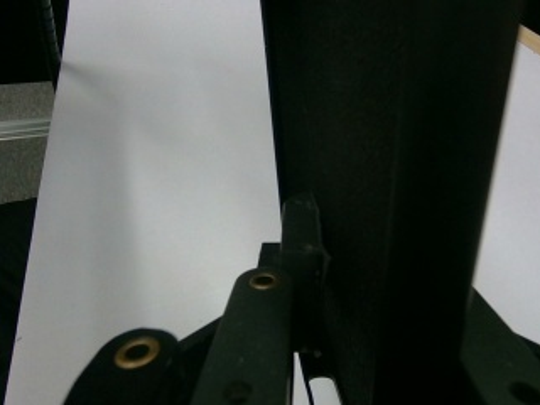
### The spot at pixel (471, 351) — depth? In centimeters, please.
5.8 cm from the camera.

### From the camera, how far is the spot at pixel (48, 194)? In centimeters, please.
The depth is 23.4 cm.

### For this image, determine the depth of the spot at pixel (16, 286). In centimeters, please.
It's roughly 28.0 cm from the lens.

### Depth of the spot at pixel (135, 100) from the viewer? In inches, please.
The depth is 11.9 in.

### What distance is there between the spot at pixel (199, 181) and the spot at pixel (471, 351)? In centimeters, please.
About 20.5 cm apart.

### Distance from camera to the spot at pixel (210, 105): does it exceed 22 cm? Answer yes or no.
Yes

